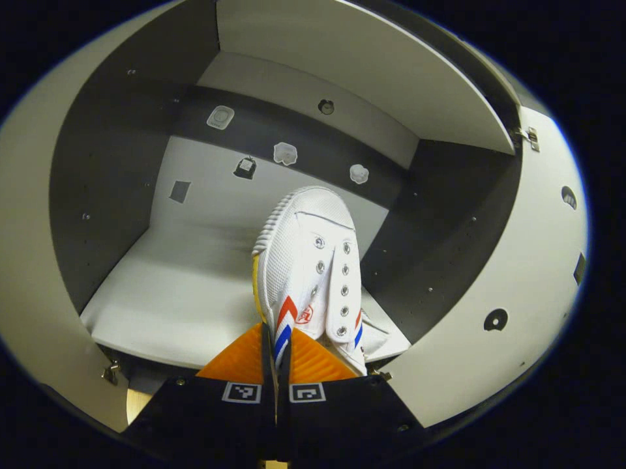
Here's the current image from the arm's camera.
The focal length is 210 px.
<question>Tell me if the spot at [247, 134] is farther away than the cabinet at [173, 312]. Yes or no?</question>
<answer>Yes</answer>
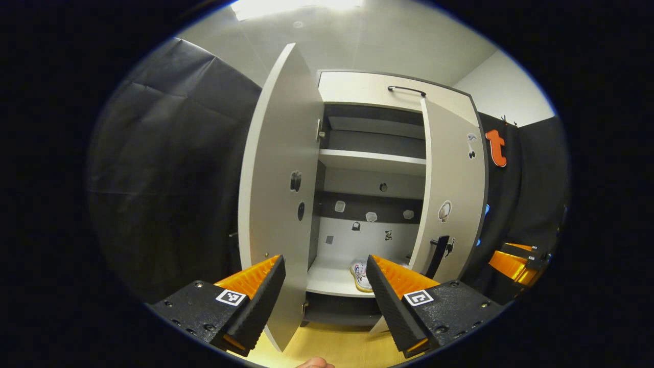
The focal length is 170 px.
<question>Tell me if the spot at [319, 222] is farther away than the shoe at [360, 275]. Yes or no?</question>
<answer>Yes</answer>
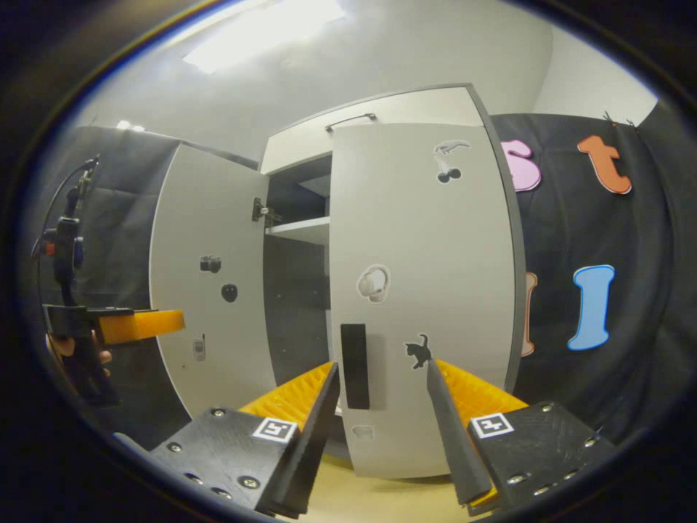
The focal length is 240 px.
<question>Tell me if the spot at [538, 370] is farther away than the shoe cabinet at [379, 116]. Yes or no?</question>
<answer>Yes</answer>
